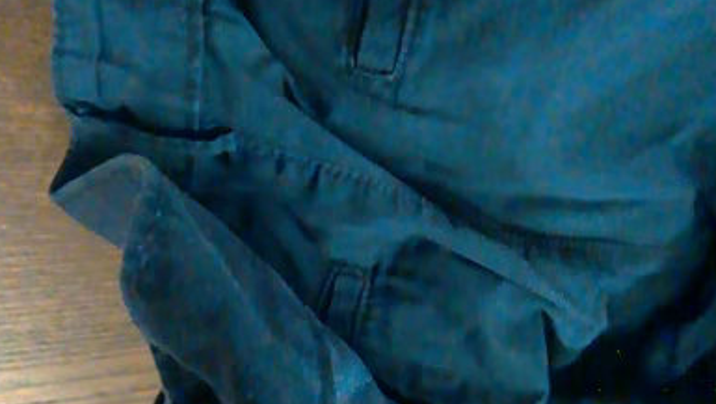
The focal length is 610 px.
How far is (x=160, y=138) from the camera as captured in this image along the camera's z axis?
0.639 feet

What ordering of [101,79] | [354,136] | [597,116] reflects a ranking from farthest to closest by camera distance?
[597,116]
[354,136]
[101,79]

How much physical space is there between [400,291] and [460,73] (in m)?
0.083

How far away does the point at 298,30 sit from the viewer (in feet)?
0.669

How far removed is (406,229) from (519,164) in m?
0.050

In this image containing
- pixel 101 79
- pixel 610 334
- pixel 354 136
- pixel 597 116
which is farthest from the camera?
pixel 610 334

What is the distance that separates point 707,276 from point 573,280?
0.068 meters

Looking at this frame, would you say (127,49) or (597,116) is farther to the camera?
(597,116)

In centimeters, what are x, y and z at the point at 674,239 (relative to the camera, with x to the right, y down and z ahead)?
(13.5, 1.7, 27.0)

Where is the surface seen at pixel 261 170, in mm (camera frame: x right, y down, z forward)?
(-34, -11, 210)

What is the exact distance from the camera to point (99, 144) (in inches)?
7.38

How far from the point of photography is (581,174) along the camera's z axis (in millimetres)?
247

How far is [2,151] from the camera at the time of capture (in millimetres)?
181

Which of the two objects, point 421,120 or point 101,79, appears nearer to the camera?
point 101,79

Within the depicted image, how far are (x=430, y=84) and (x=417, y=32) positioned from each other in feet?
0.060

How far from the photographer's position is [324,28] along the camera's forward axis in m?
0.205

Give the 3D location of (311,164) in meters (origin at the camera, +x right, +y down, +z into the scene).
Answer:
(-0.017, -0.013, 0.215)

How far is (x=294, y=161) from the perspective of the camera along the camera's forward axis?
213 millimetres

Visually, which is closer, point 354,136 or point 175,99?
point 175,99

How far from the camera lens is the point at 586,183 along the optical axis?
24.9cm

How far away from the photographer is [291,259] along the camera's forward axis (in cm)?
21.5

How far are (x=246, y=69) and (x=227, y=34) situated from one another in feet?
0.041

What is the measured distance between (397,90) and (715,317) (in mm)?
179
